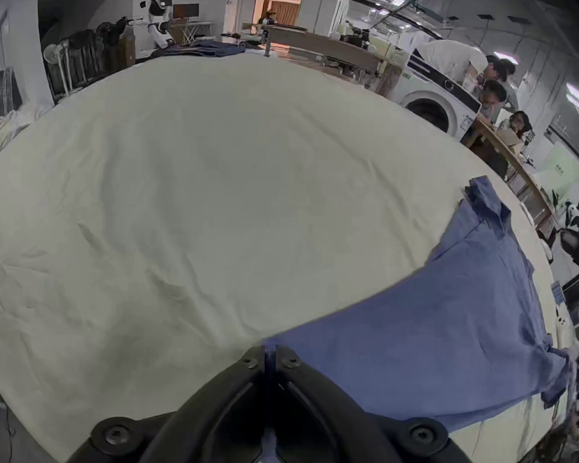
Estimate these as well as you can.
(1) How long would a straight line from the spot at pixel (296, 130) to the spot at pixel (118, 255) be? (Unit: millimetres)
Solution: It comes to 260 mm.
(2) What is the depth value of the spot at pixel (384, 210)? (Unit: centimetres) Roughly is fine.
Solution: About 22 cm.
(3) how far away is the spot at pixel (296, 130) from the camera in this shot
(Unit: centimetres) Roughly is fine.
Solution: Its depth is about 28 cm.
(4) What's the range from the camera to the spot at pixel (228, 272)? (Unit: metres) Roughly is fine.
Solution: The spot at pixel (228, 272) sits about 0.14 m away.
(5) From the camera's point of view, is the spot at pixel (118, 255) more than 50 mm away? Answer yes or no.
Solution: yes
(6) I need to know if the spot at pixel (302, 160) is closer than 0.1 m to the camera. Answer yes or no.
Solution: no
